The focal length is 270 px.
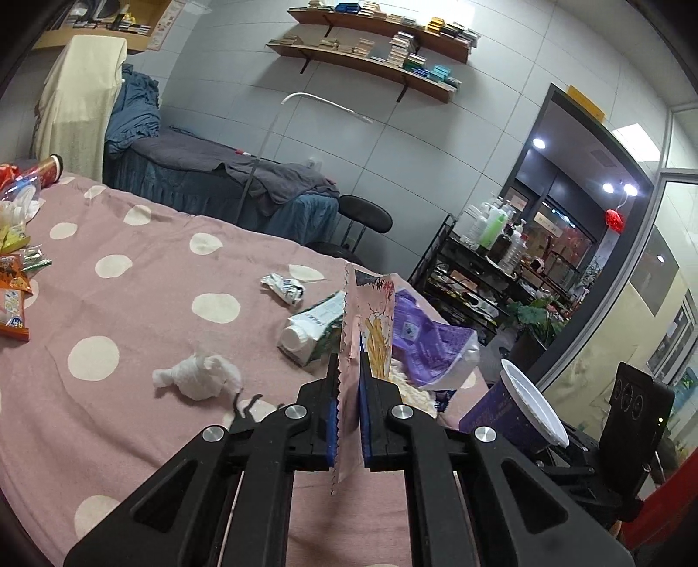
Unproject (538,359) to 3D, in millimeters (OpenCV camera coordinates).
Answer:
(1361, 480, 1552)

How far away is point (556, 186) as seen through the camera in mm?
3287

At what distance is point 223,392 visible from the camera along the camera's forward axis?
0.753ft

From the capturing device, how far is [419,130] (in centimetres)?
124.5

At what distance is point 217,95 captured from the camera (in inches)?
58.57

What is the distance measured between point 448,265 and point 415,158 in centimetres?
72.3

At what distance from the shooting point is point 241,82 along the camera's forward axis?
140.5cm

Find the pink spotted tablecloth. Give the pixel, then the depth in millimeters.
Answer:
(153, 305), 281 millimeters

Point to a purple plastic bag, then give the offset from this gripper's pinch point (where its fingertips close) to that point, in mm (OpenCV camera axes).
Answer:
[430,344], offset (90, 23, 156)

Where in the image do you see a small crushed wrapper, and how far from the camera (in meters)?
(284,288), 0.382 meters

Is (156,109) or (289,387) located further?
(156,109)

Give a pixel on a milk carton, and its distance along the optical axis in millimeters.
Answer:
(312, 333), 292 millimeters

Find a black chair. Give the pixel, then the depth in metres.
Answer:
(364,216), 1.385 metres

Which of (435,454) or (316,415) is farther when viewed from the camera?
(316,415)

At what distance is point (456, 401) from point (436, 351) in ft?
0.468

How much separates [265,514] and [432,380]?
0.853 feet

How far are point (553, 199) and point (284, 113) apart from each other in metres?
4.398

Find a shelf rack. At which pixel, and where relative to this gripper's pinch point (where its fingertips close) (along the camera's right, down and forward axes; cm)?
(476, 270), offset (49.0, -12.2, 83.0)

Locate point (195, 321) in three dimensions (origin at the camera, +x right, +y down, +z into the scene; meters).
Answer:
(-0.192, 0.036, 0.293)

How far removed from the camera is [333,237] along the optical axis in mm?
1530

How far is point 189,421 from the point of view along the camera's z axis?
0.608ft

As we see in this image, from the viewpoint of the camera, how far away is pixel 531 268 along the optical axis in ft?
11.884

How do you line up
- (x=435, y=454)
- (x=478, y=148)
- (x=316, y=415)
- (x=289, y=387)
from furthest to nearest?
(x=478, y=148), (x=289, y=387), (x=316, y=415), (x=435, y=454)
